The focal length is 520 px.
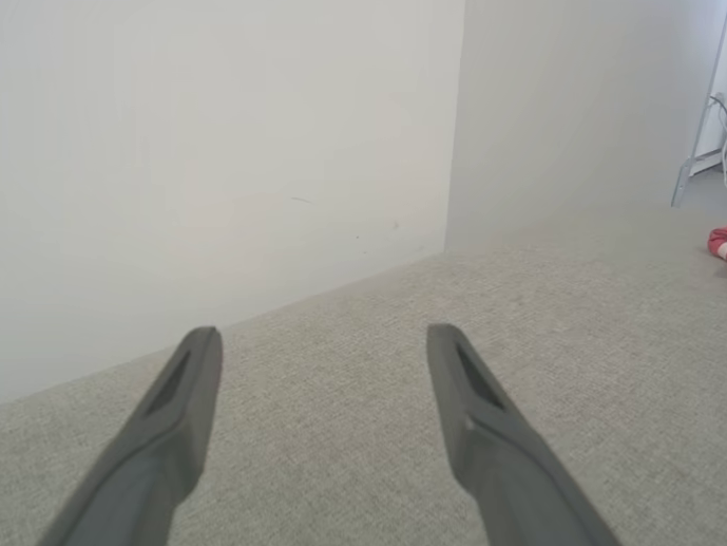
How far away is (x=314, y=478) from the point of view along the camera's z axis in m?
0.204

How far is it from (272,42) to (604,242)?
1.196 feet

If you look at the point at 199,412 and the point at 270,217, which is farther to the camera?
the point at 270,217

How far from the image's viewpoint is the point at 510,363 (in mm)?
280

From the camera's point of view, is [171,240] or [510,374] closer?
[510,374]

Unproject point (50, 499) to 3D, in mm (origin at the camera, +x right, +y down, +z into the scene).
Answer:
(-126, 91, 194)

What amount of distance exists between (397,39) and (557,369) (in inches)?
18.40

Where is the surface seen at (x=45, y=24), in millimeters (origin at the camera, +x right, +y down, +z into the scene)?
(-243, -191, 381)

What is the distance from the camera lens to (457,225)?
2.850 feet

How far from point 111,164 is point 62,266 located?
102 millimetres

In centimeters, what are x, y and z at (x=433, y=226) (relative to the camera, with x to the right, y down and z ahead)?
(10.0, -6.7, 75.9)

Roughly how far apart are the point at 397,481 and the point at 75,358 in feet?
1.312

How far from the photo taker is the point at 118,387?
10.60 inches

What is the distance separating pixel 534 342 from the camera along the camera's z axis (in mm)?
302

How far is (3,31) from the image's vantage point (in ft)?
1.198

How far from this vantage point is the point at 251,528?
0.182 m

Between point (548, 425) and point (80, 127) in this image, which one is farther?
point (80, 127)

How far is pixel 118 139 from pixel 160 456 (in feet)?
1.448

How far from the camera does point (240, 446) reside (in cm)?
22.2

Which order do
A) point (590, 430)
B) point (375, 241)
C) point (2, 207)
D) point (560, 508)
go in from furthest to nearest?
point (375, 241) → point (2, 207) → point (590, 430) → point (560, 508)

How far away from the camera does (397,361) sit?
0.284 m

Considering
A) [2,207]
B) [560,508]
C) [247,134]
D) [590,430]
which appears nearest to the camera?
[560,508]

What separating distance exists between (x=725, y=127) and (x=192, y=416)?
6.359ft
